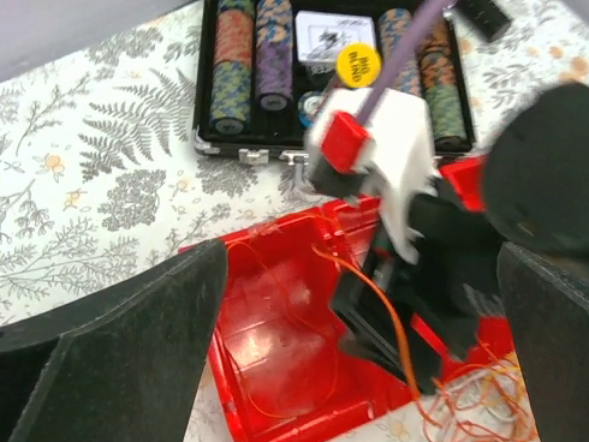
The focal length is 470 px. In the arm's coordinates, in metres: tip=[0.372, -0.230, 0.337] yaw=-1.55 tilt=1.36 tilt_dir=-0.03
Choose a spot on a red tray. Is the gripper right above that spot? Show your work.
Red tray: pixel (292, 394)
Spot straight below the gripper: (291, 373)
Error right in the picture ≈ 0.003 m
Error up in the picture ≈ -0.018 m
Picture right, in the arm's axes = (cos(yaw), sin(yaw)) = (cos(-1.55), sin(-1.55)) = (0.021, -1.000)
Picture up, in the arm's axes = (-sin(yaw), cos(yaw)) = (1.000, 0.021)
Move = error right × picture right + error up × picture up = 0.003 × (0.021, -1.000) + (-0.018) × (1.000, 0.021) = (-0.018, -0.003) m
New position = tip + move = (0.372, -0.230) + (-0.018, -0.003) = (0.354, -0.233) m
Distance to move = √((-0.018)² + (-0.003)²) = 0.018 m
Lined up (within 0.02 m)? 0.018 < 0.02, so yes
